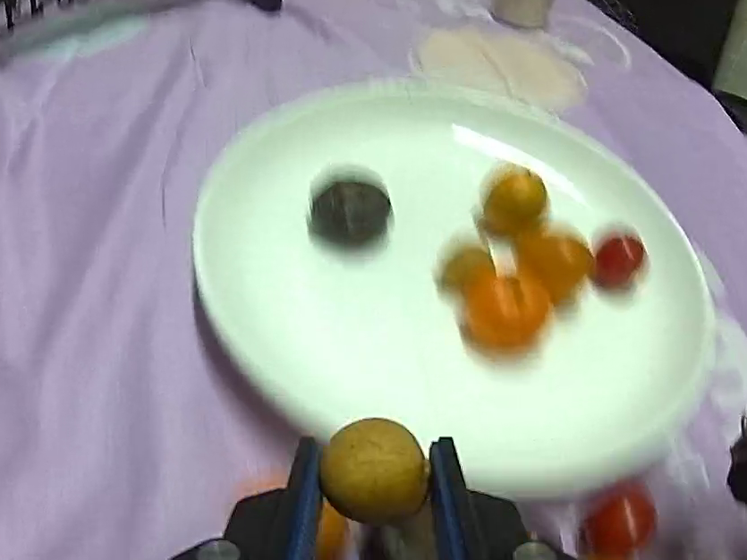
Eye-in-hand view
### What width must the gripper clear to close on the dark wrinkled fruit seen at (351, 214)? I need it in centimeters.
3.8

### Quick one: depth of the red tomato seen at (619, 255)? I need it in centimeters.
25.8

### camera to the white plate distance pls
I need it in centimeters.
23.8

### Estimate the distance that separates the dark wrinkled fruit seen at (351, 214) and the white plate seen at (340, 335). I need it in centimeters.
6.1

